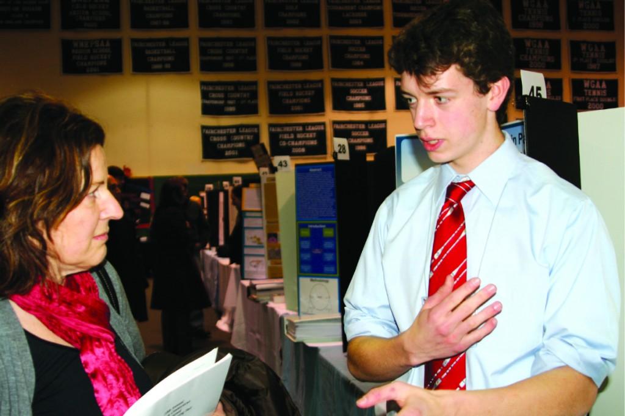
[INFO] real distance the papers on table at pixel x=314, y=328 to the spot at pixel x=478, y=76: 234 centimeters.
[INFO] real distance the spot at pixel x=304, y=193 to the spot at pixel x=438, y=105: 239 centimeters.
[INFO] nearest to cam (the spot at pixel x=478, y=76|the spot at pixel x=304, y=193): The spot at pixel x=478, y=76.
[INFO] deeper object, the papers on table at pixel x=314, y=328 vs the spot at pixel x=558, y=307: The papers on table at pixel x=314, y=328.
